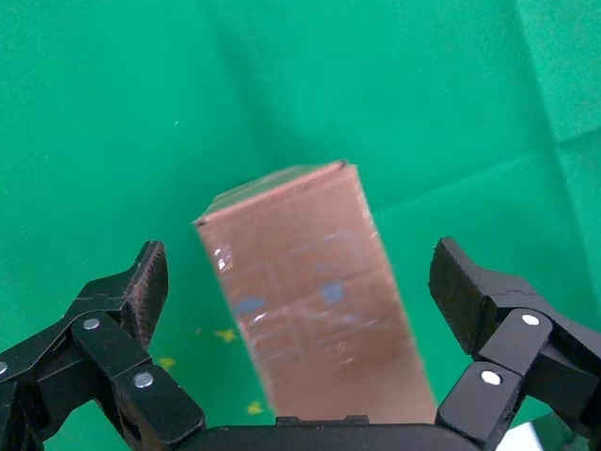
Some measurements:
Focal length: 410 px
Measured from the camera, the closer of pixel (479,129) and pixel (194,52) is pixel (194,52).
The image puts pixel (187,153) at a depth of 381 mm.
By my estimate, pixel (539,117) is 446 mm from the camera.
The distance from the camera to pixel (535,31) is 434 mm.
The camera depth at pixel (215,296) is 414 mm.
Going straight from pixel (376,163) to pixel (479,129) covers 114 mm.
